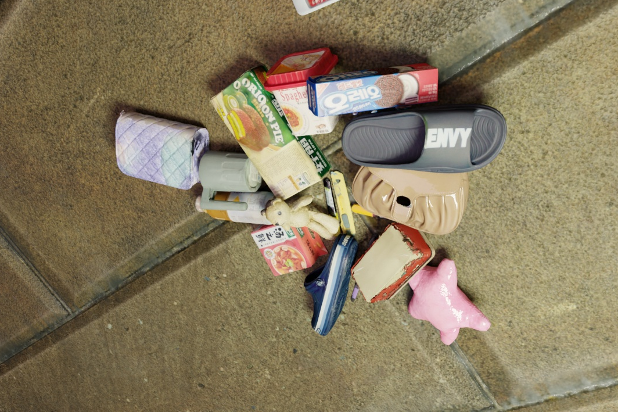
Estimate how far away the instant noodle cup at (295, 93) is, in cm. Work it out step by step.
Opposite edges: (302, 51), (302, 135)
Physical size ≈ 14.8 cm
Size in pixels = 135 − 51 = 84 px
Focal length ≈ 530 px
Depth = focal length × physical size / size in pixels = 530 × 14.8 / 84 = 93.4 cm
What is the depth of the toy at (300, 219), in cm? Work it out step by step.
Opposite edges: (261, 212), (339, 232)
Physical size ≈ 15.8 cm
Size in pixels = √((339 − 261)² + (232 − 212)²) = 81 px
Depth = focal length × physical size / size in pixels = 530 × 15.8 / 81 = 103.4 cm
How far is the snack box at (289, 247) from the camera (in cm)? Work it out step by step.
Opposite edges: (259, 250), (327, 250)
Physical size ≈ 14.4 cm
Size in pixels = 327 − 259 = 68 px
Depth = focal length × physical size / size in pixels = 530 × 14.4 / 68 = 112.2 cm
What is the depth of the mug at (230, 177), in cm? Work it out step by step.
Opposite edges: (199, 180), (262, 180)
Physical size ≈ 12.6 cm
Size in pixels = 262 − 199 = 63 px
Depth = focal length × physical size / size in pixels = 530 × 12.6 / 63 = 106.0 cm
